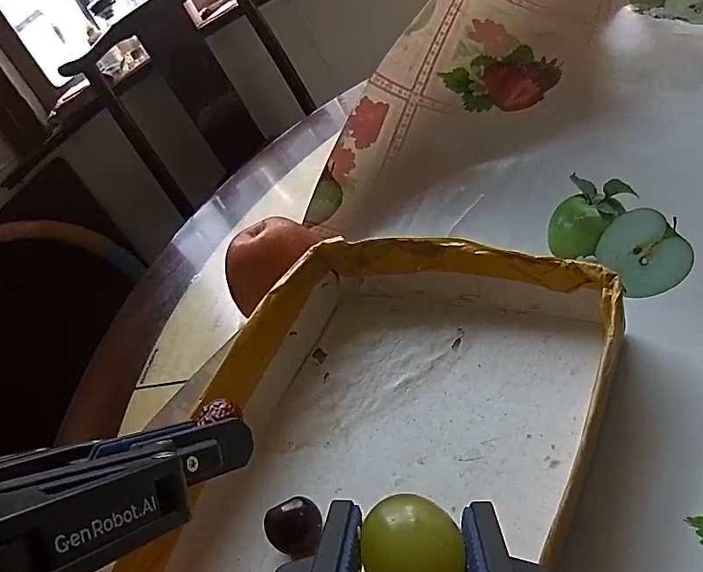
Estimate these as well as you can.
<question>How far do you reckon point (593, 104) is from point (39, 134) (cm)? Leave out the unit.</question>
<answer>116.2</answer>
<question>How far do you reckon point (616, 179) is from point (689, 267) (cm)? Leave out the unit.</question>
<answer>7.9</answer>
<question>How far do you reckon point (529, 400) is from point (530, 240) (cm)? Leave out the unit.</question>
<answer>11.2</answer>
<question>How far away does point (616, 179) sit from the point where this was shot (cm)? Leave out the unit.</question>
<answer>30.6</answer>
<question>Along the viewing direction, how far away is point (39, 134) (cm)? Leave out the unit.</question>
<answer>106.9</answer>
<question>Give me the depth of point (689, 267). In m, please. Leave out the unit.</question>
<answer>0.254</answer>
